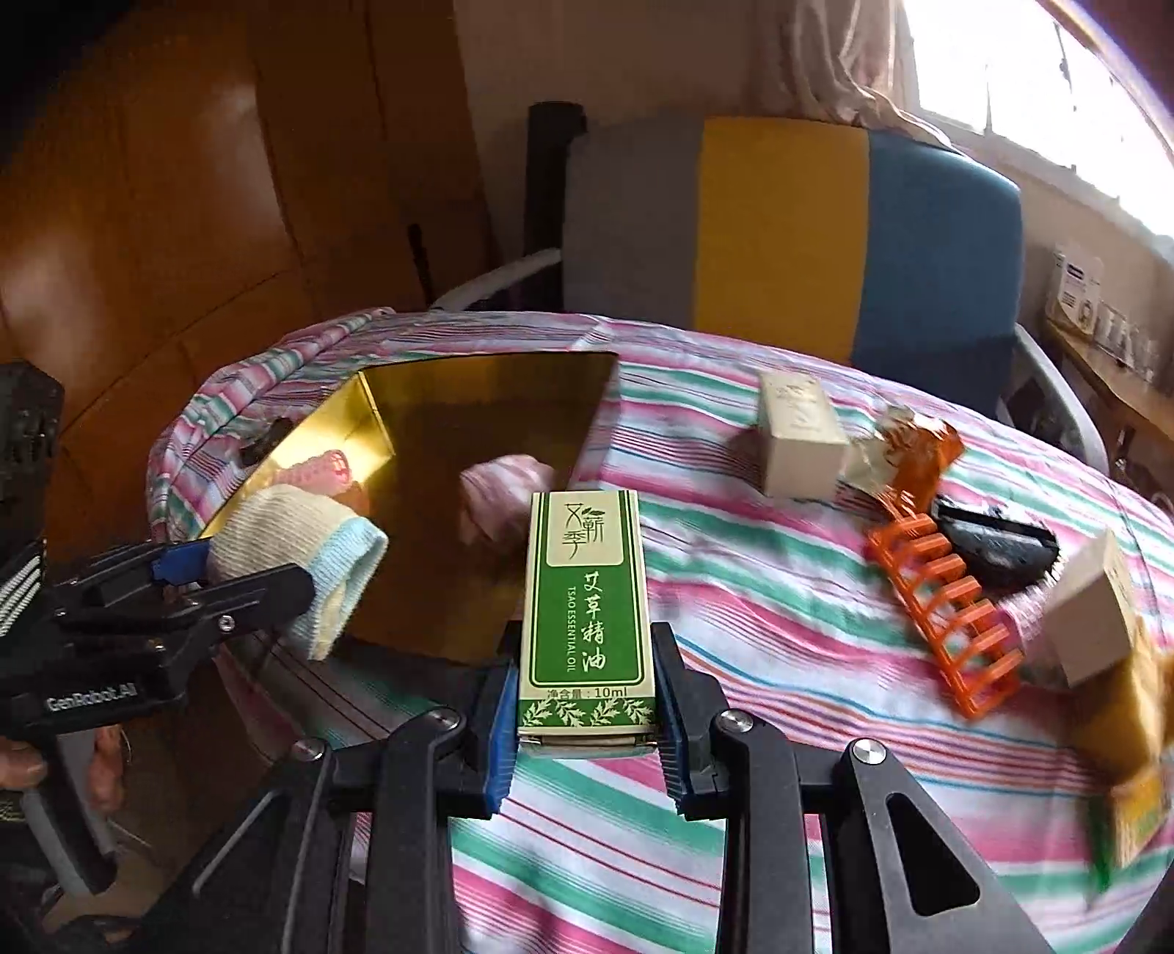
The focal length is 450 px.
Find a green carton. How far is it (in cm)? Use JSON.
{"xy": [583, 610], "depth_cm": 10.5}
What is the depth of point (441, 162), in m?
1.09
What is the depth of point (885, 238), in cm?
62.6
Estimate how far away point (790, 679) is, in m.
0.20
